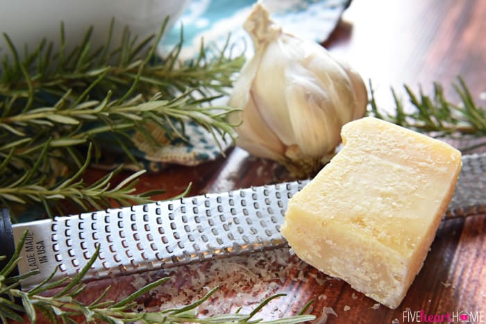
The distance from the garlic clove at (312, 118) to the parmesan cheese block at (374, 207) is 6.9 centimetres.
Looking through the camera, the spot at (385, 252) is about 30.6 centimetres away.
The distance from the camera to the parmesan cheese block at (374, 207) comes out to 31.3 centimetres.
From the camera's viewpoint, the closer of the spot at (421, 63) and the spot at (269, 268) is the spot at (269, 268).
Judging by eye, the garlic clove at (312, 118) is 37.0 centimetres from the camera.
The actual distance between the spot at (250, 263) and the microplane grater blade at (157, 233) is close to 3.8 centimetres.
